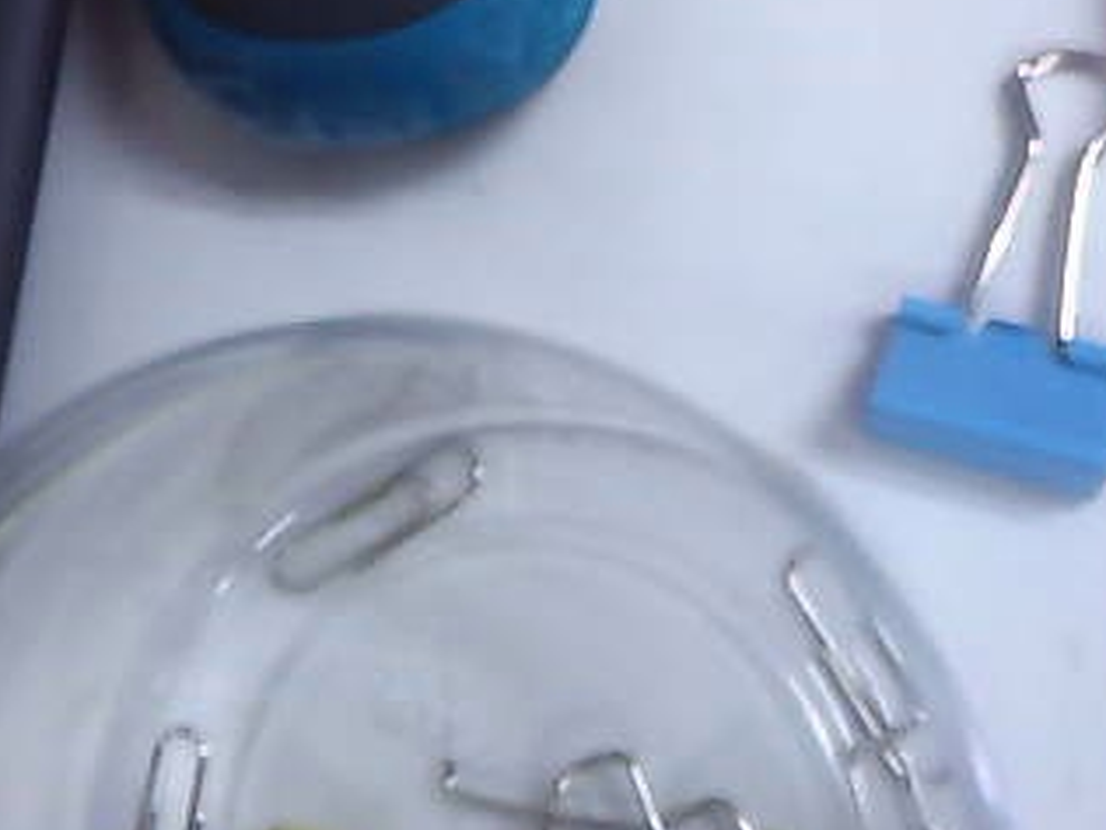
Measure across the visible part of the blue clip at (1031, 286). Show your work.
Actual size ≈ 4.9 cm
Opposite edges: (978, 467), (1099, 57)
Size in the image = √((1099 − 978)² + (467 − 57)²) = 427 px
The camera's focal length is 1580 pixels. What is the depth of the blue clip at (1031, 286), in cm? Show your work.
Distance from the camera = focal length × actual size / size in the image = 1580 × 4.9 / 427 = 18.1 cm
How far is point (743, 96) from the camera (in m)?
0.187
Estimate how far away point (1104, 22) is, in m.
0.180
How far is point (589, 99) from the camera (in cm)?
19.1
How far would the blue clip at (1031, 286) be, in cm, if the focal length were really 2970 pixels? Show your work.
Distance from the camera = focal length × actual size / size in the image = 2970 × 4.9 / 427 = 34.1 cm
